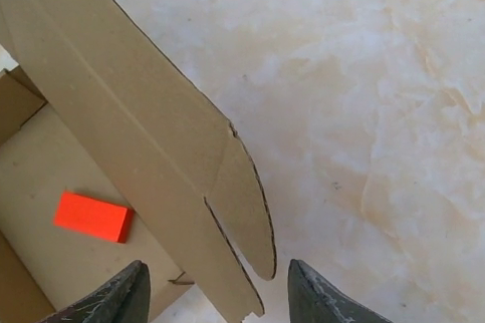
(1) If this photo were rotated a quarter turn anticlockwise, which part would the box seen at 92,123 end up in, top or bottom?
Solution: Bottom
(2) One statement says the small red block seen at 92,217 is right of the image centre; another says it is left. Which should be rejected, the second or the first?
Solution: The first
